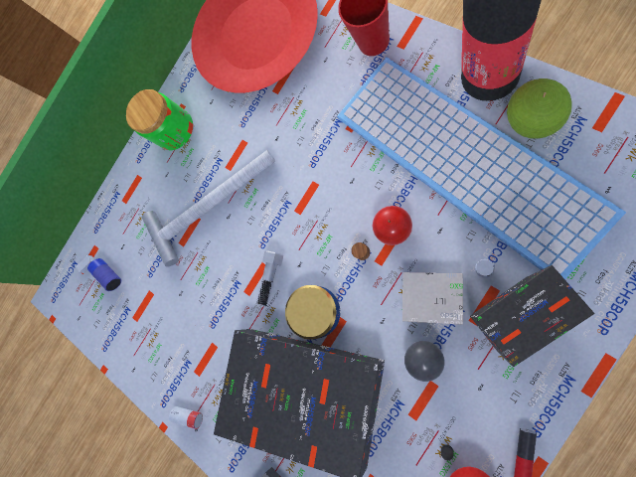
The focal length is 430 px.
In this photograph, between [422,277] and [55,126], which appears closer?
[422,277]

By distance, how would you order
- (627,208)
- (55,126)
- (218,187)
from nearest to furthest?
(627,208) < (218,187) < (55,126)

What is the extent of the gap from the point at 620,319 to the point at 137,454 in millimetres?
1780

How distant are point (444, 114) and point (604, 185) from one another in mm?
250

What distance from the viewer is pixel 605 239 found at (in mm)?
604

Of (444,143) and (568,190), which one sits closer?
(568,190)

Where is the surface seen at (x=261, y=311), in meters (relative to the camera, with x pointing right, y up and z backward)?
(-0.096, -0.125, -0.741)

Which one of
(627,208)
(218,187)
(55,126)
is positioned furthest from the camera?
(55,126)

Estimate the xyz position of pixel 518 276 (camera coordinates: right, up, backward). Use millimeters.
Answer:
(292, -56, -630)

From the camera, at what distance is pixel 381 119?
71.4cm

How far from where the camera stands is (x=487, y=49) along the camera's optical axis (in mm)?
552

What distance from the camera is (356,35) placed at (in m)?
0.691

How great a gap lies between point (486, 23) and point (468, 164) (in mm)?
210

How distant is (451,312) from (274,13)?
636 millimetres

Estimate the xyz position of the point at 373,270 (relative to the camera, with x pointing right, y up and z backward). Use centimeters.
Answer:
(8.9, -5.2, -69.5)

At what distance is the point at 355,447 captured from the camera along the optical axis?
1.977ft

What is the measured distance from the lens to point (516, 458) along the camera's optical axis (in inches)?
23.04

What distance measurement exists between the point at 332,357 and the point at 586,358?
1.141 ft

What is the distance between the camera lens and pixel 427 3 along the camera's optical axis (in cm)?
166.5

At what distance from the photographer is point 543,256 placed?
609mm

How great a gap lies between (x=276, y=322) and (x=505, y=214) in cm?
39.9

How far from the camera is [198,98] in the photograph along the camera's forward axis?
85.3cm

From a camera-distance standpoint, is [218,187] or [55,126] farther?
[55,126]
